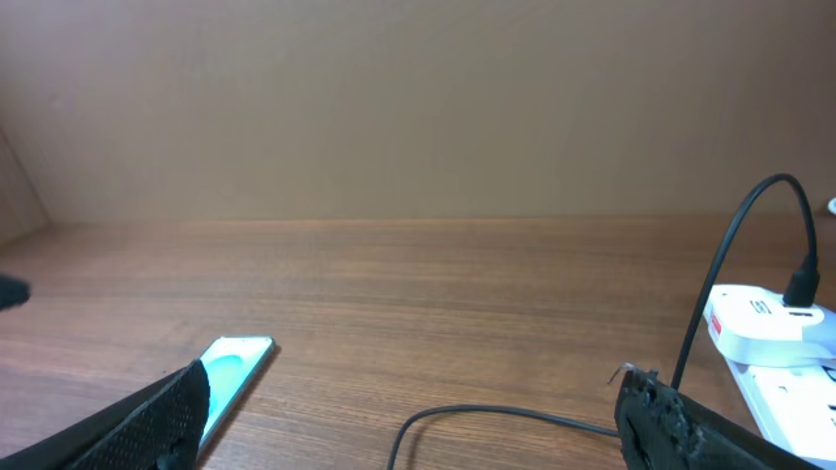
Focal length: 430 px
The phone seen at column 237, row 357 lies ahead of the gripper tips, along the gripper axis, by 23.9 cm.
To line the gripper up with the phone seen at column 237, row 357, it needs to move 16.8 cm left.
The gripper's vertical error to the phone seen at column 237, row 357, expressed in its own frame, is 19.8 cm down.
